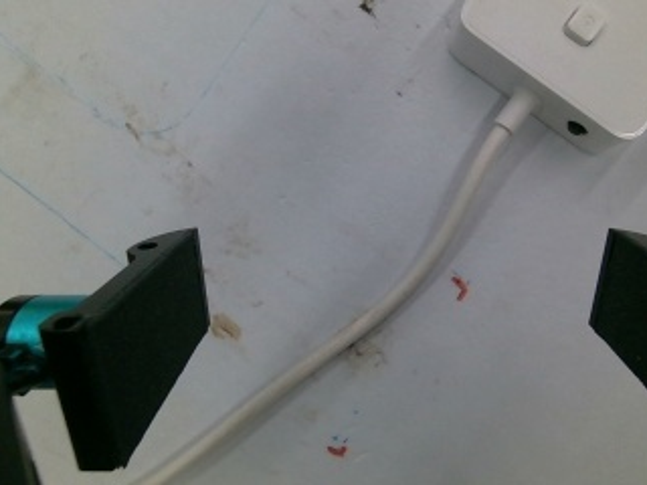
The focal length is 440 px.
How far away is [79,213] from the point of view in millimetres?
229

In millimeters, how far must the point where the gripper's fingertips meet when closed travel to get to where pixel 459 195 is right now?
94

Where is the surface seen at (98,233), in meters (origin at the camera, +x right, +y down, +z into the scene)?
(-0.112, -0.005, 0.228)

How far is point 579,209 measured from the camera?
18.9cm

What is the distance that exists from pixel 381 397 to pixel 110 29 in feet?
0.730

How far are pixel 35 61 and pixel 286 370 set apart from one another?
0.651ft

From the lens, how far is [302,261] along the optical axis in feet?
0.691

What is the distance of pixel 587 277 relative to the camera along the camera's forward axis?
7.44 inches

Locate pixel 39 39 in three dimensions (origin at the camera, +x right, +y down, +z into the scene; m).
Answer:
(-0.141, -0.102, 0.230)

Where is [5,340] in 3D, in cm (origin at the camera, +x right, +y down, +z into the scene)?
(-5.2, 1.6, 7.6)

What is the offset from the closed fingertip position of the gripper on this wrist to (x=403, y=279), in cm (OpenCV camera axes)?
(1.8, 1.0, 8.8)

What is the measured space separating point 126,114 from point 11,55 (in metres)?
0.068

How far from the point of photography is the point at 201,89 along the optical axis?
0.217 meters

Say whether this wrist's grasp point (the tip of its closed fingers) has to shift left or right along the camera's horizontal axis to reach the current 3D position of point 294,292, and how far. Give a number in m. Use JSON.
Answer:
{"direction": "left", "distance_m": 0.033}

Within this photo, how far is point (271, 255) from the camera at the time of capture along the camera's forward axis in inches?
8.39

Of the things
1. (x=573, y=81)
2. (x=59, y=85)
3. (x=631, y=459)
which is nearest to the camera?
(x=573, y=81)

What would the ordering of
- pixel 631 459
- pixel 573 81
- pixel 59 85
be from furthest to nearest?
pixel 59 85, pixel 631 459, pixel 573 81

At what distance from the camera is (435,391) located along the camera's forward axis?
7.93 inches

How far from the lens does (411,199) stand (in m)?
0.201

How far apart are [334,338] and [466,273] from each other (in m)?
0.068

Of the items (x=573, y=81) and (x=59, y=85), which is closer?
(x=573, y=81)

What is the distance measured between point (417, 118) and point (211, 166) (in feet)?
0.331

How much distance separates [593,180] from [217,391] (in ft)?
0.664

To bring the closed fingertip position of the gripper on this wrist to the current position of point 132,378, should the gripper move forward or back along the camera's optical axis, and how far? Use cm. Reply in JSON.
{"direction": "back", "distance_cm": 3.5}

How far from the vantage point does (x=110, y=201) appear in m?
0.226

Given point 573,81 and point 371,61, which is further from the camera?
point 371,61
